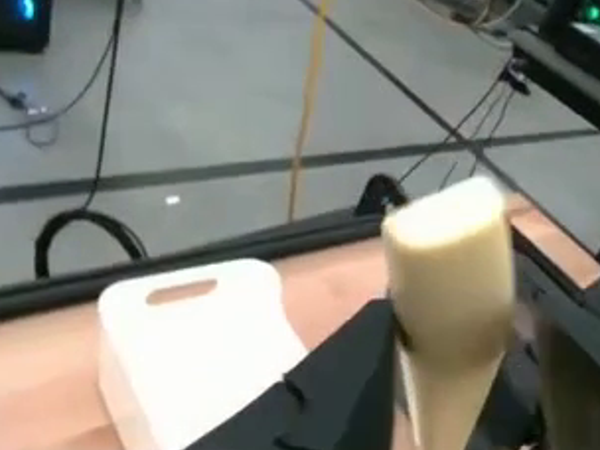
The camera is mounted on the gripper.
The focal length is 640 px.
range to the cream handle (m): 0.09
